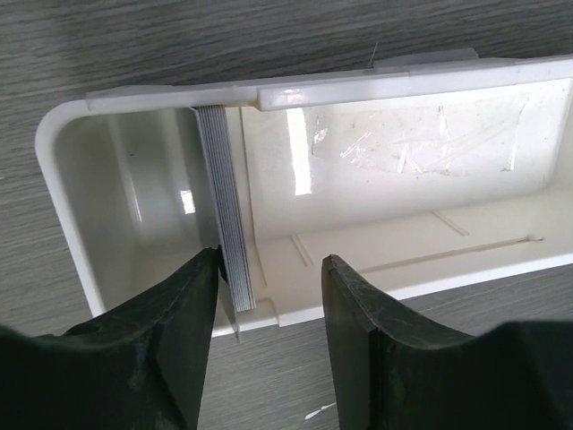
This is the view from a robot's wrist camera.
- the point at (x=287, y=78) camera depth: 18.5 cm
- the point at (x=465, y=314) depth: 28.8 cm
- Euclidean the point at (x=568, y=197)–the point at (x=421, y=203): 9.0 cm
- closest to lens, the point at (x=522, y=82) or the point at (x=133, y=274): the point at (x=522, y=82)
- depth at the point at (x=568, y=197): 23.5 cm
